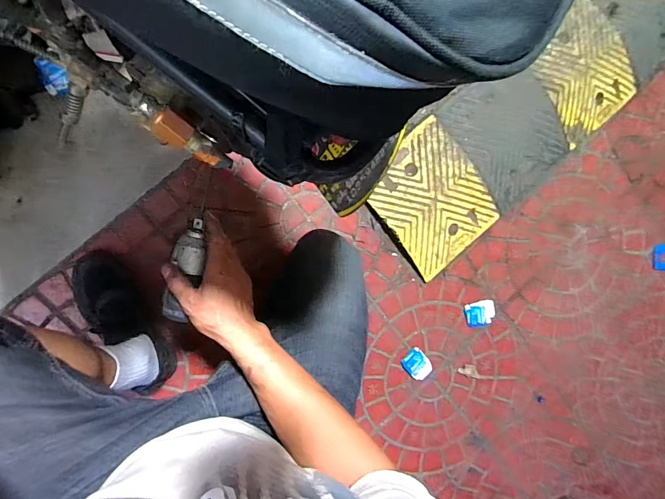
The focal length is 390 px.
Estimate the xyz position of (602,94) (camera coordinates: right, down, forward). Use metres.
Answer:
(0.647, -0.377, 1.020)

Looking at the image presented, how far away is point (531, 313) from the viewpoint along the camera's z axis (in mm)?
1074

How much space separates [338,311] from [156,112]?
39.5 centimetres

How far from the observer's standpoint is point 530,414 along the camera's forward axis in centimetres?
109.8

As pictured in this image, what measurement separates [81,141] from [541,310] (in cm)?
114.4

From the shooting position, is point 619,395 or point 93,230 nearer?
point 93,230

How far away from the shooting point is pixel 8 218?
661mm

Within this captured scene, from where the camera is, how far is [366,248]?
902 mm

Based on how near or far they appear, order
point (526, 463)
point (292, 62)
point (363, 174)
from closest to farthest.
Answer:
1. point (292, 62)
2. point (363, 174)
3. point (526, 463)

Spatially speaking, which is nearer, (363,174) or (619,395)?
(363,174)

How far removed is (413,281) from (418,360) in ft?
0.641

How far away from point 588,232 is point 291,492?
1067 mm

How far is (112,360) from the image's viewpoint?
0.568 m

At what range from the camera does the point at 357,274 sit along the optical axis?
0.651 meters

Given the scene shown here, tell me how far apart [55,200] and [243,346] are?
0.507 m

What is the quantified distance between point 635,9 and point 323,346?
1141mm

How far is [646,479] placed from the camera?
4.234 feet

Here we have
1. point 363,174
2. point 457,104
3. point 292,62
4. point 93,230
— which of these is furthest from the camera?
point 457,104

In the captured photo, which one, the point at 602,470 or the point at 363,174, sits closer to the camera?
the point at 363,174

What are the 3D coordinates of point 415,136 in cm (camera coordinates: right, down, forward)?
(18.2, -25.3, 89.4)

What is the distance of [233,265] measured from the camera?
52.6 cm

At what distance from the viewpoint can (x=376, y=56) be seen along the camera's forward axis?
150mm

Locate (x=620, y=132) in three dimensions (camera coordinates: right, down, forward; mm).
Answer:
(739, -303, 1095)
